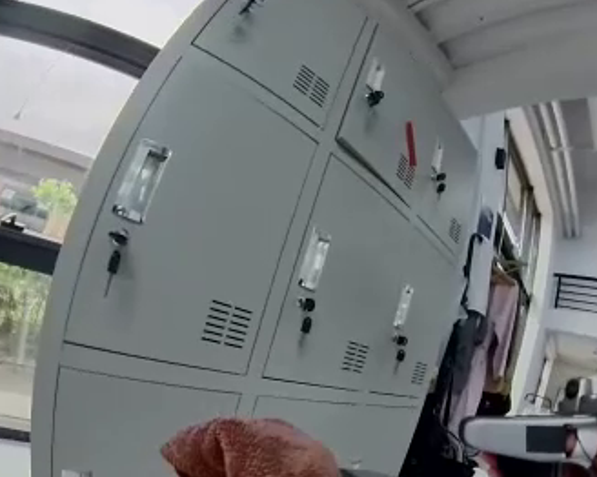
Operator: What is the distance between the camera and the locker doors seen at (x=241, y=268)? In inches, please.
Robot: roughly 16.3 inches
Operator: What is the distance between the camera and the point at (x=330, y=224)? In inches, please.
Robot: roughly 20.5 inches
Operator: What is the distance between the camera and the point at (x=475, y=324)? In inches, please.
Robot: roughly 44.9 inches
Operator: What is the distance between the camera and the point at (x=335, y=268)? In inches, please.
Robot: roughly 20.4 inches
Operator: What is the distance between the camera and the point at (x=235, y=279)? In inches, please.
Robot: roughly 16.0 inches
